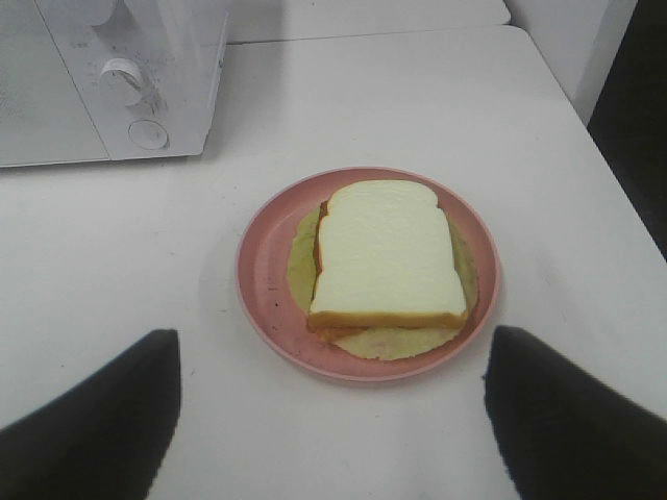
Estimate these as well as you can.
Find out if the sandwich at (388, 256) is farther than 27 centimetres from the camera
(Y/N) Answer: Y
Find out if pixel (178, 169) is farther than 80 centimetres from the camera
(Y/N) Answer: N
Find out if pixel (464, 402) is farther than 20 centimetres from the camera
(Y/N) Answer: Y
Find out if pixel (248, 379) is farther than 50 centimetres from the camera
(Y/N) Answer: N
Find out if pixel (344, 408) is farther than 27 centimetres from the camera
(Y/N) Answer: Y
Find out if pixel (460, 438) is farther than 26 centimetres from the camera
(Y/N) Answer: Y
